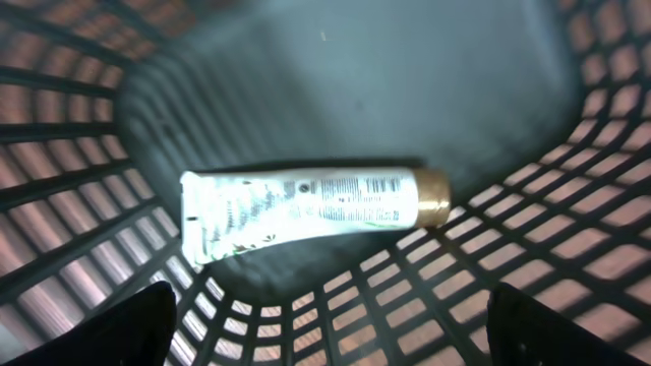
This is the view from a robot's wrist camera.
1. right shift needed to reach the smooth white tube? Answer yes or no.
no
2. Lateral offset direction of the shiny gold cap relative to the TCP: left or right?
right
3. Looking at this photo, what's the depth of the shiny gold cap in centimeters? Just the number.
25
4. How far ahead along the tool axis is the smooth white tube from the TCP in centimeters? Just the number.
15
